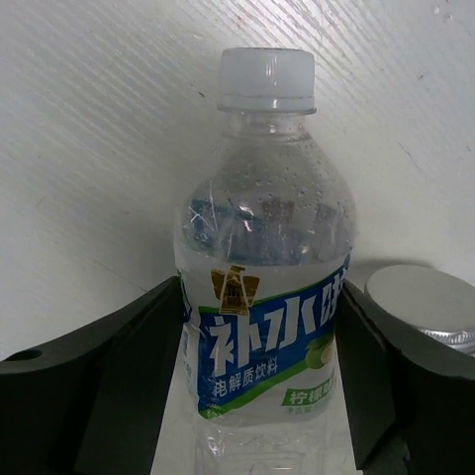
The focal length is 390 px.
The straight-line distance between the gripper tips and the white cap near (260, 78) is 7.4 cm.
